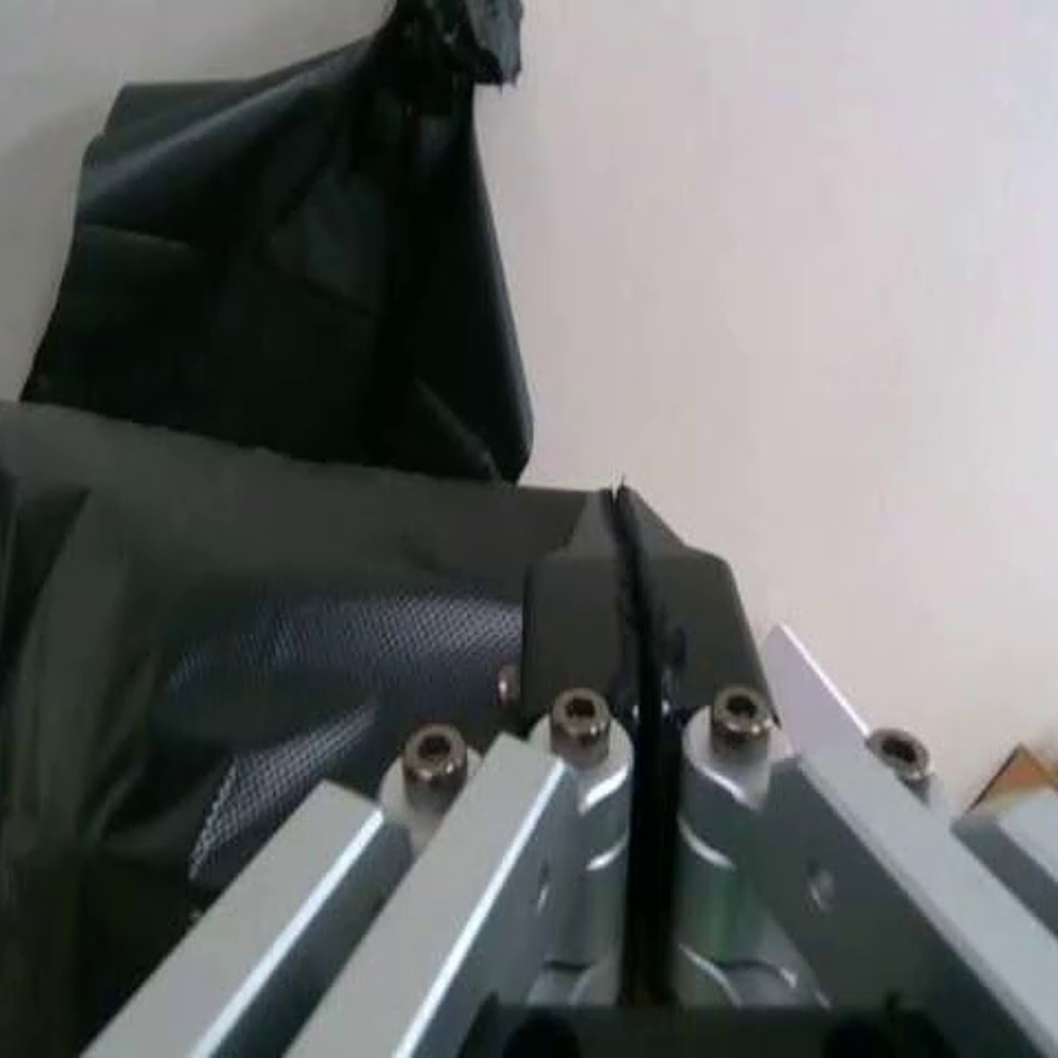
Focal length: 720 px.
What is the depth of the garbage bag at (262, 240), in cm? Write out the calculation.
True size ≈ 21.4 cm
Opposite edges: (73, 240), (494, 240)
Apparent size = 494 - 73 = 421 px
Distance = focal length * true size / apparent size = 720 * 21.4 / 421 = 36.6 cm
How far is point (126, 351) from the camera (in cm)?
34.6
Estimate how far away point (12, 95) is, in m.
0.33
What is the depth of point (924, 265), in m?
0.70
